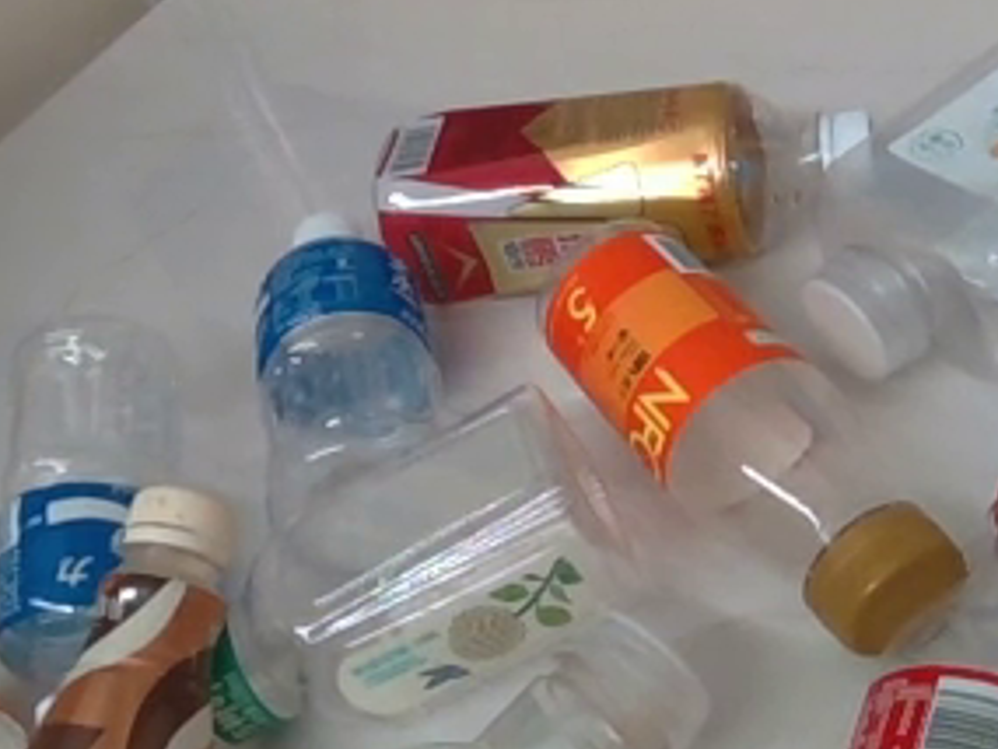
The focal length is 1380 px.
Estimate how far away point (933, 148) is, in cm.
44.6
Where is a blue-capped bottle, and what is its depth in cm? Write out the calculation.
Location: (344, 369)
Endpoints: (257, 372), (431, 359)
Apparent size = sqrt((431 - 257)**2 + (372 - 359)**2) = 174 px
Actual size ~ 6.1 cm
Depth = focal length * actual size / apparent size = 1380 * 6.1 / 174 = 48.4 cm
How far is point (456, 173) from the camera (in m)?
0.51
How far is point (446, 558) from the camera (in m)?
0.38
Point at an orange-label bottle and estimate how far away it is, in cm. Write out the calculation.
Location: (642, 323)
Endpoints: (592, 397), (721, 279)
Apparent size = sqrt((721 - 592)**2 + (397 - 279)**2) = 175 px
Actual size ~ 5.5 cm
Depth = focal length * actual size / apparent size = 1380 * 5.5 / 175 = 43.4 cm
